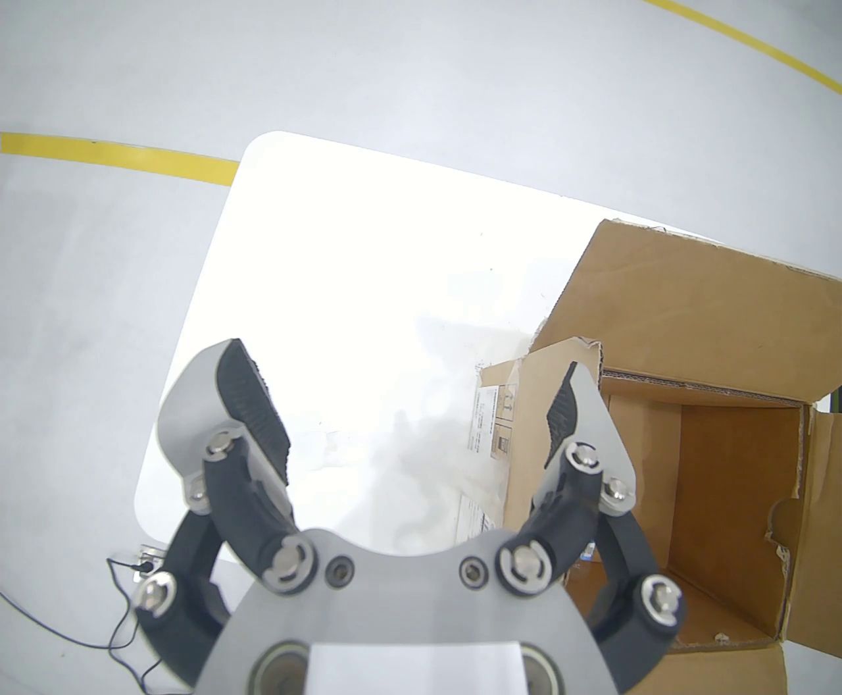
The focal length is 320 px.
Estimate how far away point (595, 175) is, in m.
1.151
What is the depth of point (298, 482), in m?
0.396
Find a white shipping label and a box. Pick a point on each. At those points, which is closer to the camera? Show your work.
White shipping label: at (481, 437), depth: about 38.0 cm
Box: at (714, 355), depth: about 24.0 cm
Compare the depths: 24.0 < 38.0
Closer: box
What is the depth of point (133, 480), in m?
0.926
